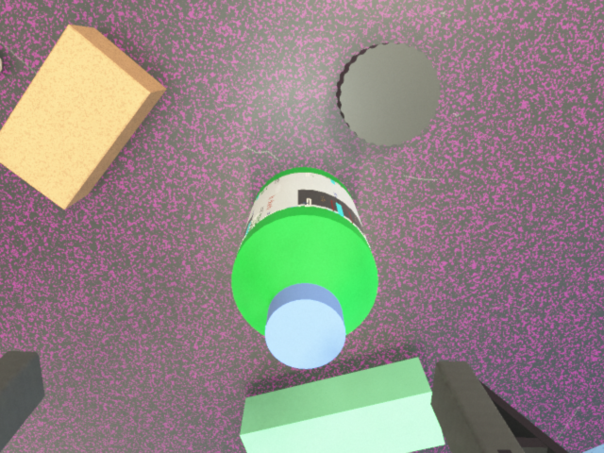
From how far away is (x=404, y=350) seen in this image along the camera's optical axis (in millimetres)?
334

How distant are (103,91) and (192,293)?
0.471 ft

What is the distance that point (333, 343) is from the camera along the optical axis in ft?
0.57

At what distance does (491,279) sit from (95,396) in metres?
0.30

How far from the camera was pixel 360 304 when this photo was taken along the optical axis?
20.2cm

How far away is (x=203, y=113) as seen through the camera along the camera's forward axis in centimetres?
27.7

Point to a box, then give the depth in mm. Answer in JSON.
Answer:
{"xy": [75, 116], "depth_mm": 245}

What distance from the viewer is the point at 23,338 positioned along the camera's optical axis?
13.01 inches

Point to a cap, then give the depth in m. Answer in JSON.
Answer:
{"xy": [388, 93], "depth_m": 0.246}

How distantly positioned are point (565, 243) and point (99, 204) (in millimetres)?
302

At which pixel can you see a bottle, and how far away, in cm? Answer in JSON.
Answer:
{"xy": [304, 267], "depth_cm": 18.6}

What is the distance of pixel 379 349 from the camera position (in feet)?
1.09

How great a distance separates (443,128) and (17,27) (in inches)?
9.95

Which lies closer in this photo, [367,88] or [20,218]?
[367,88]

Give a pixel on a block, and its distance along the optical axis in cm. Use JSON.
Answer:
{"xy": [346, 414], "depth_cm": 30.8}

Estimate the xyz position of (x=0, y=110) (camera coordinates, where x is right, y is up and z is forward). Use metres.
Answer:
(-0.182, 0.070, 0.276)

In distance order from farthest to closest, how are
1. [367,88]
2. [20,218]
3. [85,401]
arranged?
[85,401] → [20,218] → [367,88]

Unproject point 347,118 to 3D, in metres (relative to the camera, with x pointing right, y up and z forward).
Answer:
(0.025, 0.058, 0.250)

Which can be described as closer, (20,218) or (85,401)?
(20,218)

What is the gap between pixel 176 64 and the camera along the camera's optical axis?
0.27 metres

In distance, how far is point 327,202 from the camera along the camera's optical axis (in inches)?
8.80
